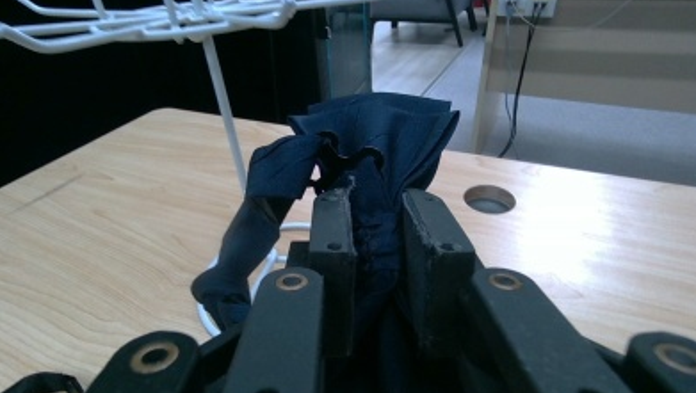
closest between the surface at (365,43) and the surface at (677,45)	the surface at (677,45)
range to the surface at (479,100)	146.7 cm
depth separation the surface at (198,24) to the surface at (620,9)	94.2 cm
